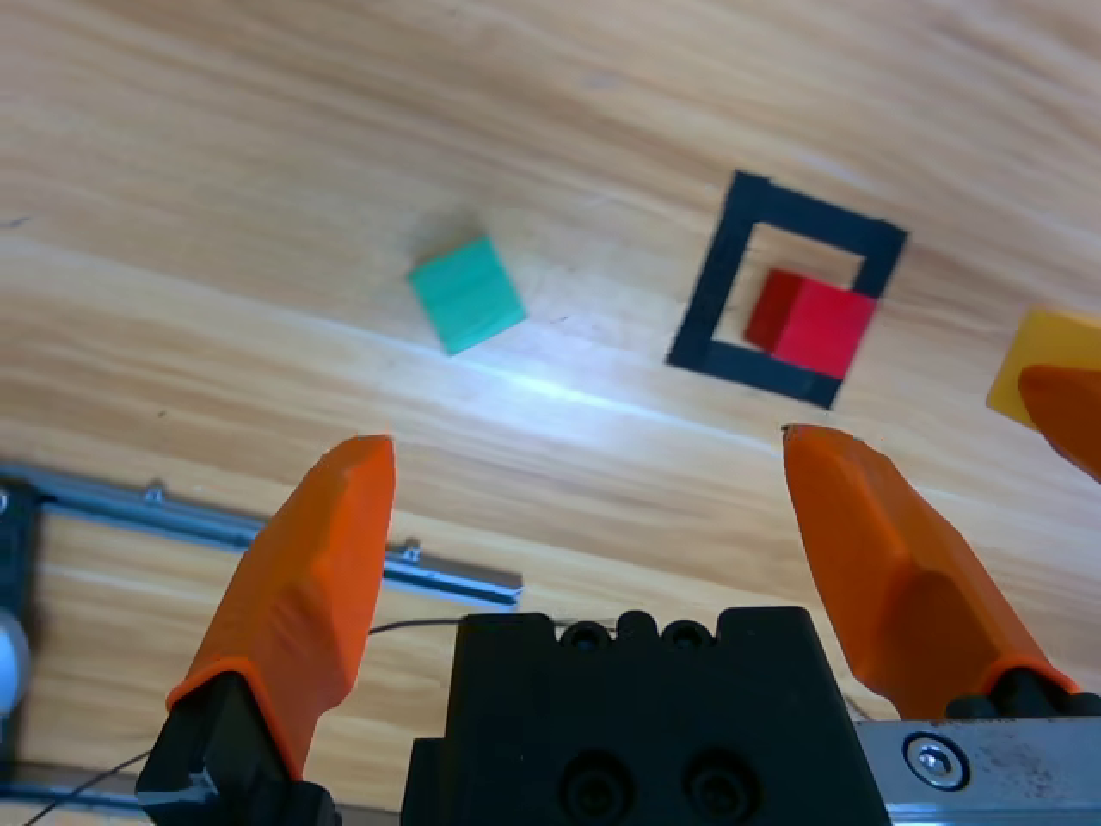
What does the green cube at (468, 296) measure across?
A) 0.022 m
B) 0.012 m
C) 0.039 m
C)
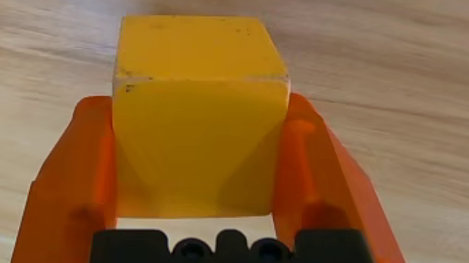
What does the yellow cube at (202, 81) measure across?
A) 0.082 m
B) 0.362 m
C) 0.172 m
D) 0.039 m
D)
